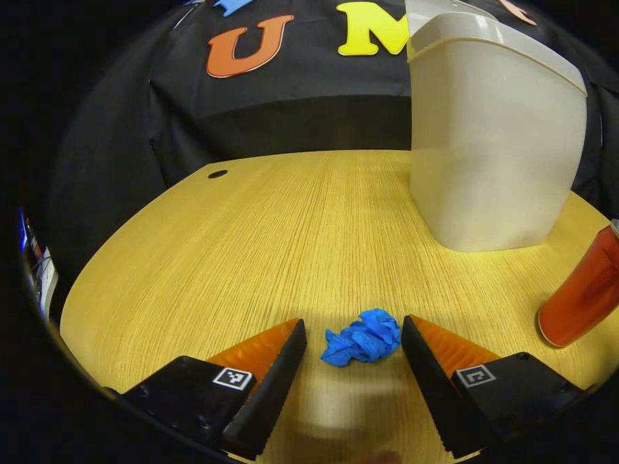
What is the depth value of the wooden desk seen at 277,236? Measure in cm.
About 26.6cm from the camera.
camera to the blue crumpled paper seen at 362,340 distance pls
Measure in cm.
I'd say 12.0cm.
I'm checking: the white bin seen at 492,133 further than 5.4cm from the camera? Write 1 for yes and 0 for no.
1
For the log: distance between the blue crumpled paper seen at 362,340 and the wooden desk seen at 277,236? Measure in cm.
Around 17.7cm, point to point.
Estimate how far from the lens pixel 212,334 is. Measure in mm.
Somewhere near 156mm.
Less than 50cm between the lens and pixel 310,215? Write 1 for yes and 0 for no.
1
